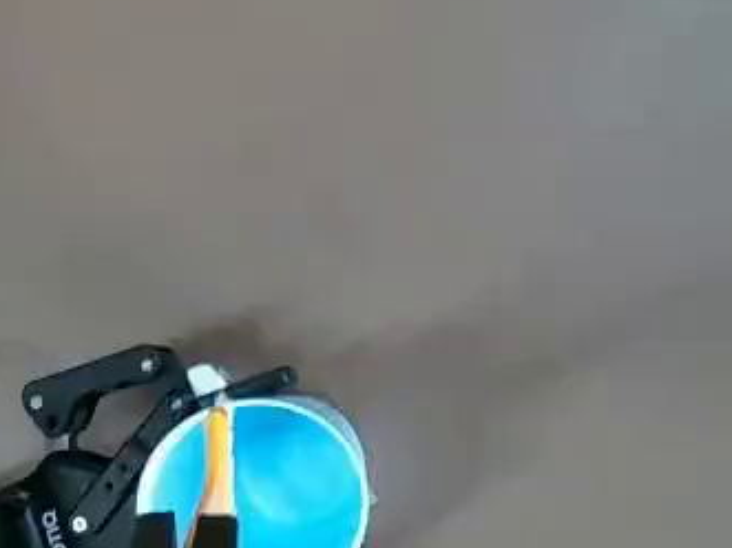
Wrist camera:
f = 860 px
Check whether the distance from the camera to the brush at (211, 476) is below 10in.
yep
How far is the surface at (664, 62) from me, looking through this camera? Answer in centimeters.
I'd say 35.3cm.
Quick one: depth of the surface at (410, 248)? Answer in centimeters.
About 36.7cm from the camera.
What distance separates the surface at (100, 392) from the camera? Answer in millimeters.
Looks like 333mm.
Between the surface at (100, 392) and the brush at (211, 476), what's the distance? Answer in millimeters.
Close to 206mm.
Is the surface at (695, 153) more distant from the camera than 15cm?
yep
